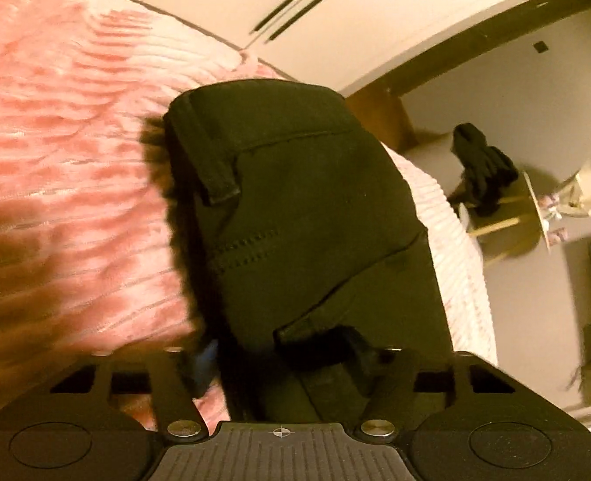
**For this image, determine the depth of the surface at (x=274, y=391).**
It's roughly 13.0 cm from the lens.

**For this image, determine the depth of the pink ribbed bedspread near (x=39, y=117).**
It's roughly 10.8 cm from the lens.

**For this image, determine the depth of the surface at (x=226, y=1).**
It's roughly 79.9 cm from the lens.

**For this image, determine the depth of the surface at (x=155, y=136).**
It's roughly 15.7 cm from the lens.

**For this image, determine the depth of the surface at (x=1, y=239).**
It's roughly 8.5 cm from the lens.

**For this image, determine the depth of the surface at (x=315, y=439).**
It's roughly 5.7 cm from the lens.

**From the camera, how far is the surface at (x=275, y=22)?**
Around 92.1 cm.

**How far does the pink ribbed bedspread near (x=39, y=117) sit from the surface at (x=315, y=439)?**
About 16.3 cm apart.

